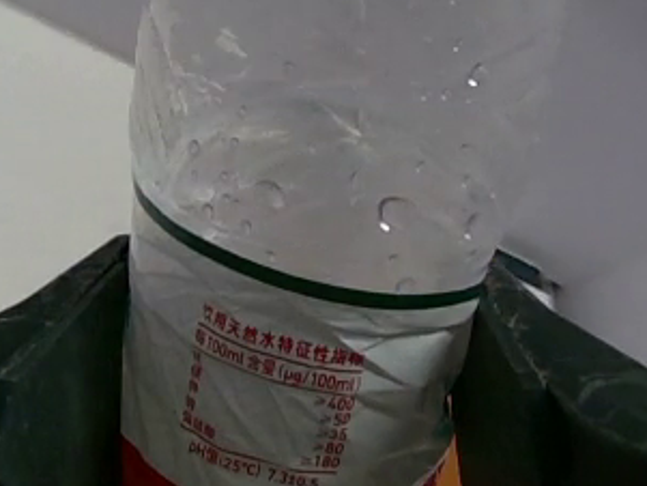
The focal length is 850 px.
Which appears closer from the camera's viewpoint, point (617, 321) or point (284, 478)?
point (284, 478)

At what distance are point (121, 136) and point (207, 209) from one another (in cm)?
60.8

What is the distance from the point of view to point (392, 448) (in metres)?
0.115

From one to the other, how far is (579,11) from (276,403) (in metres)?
0.686

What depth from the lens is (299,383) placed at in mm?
107

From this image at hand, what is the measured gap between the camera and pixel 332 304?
0.104m

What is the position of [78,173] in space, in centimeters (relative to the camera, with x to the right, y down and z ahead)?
(-18.8, -5.4, 64.7)

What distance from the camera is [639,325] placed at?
1.024 m

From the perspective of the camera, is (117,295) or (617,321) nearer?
(117,295)

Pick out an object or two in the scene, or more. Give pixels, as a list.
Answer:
- clear plastic bottle (321, 220)

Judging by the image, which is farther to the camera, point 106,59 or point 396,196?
point 106,59

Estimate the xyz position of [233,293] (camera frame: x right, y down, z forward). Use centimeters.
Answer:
(-1.1, 0.6, 10.5)

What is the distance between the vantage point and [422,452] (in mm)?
120

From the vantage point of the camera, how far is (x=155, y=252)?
112 millimetres

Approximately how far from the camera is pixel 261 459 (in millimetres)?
111

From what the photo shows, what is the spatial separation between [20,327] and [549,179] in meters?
0.872

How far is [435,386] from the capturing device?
117mm

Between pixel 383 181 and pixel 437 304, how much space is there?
0.017 metres
